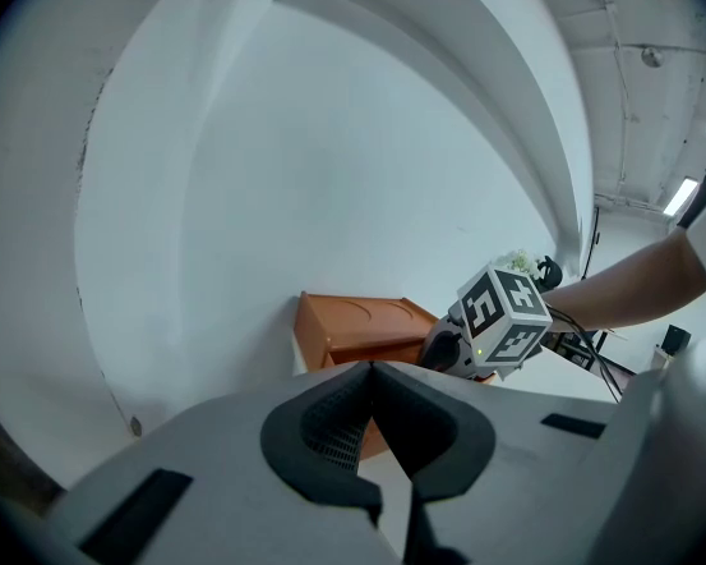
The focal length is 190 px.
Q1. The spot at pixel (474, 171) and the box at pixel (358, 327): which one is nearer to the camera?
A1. the box at pixel (358, 327)

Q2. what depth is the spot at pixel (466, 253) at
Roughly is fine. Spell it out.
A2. fifty-five centimetres

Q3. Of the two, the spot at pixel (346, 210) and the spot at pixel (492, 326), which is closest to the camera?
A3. the spot at pixel (492, 326)

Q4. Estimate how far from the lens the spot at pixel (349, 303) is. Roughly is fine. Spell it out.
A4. thirty-nine centimetres

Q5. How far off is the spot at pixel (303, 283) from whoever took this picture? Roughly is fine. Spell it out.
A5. thirty-six centimetres

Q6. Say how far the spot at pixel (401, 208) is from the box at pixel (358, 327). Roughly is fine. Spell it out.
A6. twenty-seven centimetres

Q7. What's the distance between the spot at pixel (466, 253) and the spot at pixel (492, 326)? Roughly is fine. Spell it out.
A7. forty-eight centimetres

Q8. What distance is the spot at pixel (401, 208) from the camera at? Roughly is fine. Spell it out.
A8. thirty-nine centimetres

